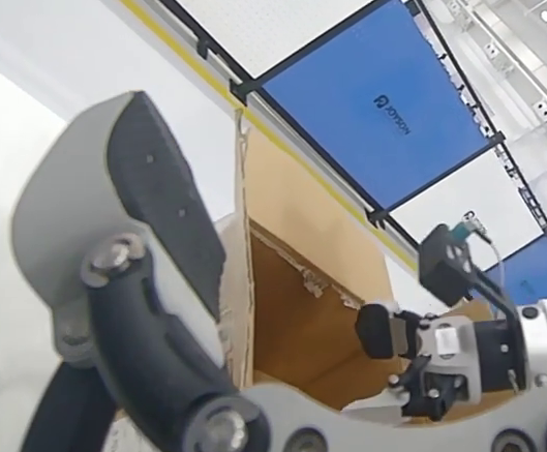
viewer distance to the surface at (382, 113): 303.9 centimetres
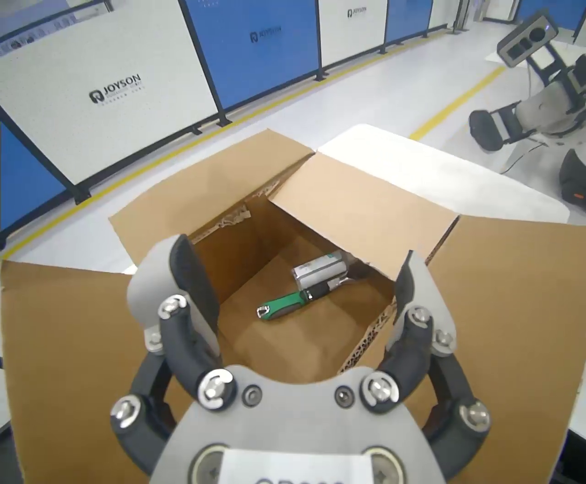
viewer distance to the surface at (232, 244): 32.9 centimetres
